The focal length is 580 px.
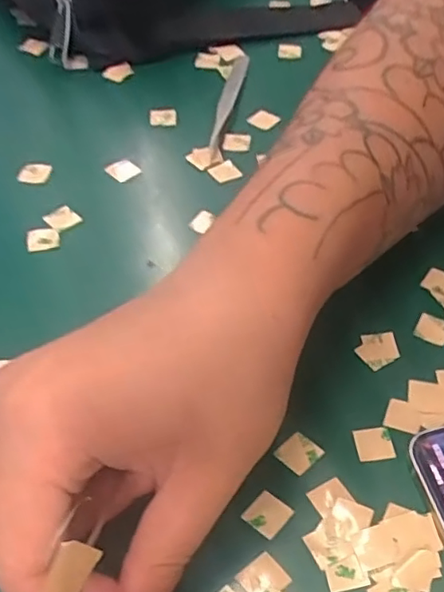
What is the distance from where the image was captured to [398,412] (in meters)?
0.24

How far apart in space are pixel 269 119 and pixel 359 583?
0.30 meters

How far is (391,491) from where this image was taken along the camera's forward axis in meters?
0.21

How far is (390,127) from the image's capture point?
0.25 metres

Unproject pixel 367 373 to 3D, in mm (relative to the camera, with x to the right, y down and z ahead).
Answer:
(66, 35, 253)

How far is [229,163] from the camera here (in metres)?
0.37

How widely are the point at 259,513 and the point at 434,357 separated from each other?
11.2cm

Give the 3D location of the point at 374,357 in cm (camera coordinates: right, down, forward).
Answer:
(7.0, 2.8, 25.9)

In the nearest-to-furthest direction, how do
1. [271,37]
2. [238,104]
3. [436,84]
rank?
[436,84], [238,104], [271,37]

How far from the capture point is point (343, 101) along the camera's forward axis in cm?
25.9

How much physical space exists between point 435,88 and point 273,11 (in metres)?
0.25

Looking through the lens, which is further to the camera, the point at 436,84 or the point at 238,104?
the point at 238,104

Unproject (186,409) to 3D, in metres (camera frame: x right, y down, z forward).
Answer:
(-0.009, 0.033, 0.164)

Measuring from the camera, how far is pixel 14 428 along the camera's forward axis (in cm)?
14.9

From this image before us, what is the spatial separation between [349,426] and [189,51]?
0.31 m

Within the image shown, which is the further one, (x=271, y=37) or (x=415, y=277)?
(x=271, y=37)

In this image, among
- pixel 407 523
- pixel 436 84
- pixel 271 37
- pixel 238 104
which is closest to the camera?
pixel 407 523

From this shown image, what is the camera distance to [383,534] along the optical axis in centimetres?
19.5

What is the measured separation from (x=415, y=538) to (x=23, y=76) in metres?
0.41

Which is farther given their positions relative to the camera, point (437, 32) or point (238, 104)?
point (238, 104)

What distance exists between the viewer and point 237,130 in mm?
393

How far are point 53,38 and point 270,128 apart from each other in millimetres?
162

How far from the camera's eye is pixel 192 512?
171mm
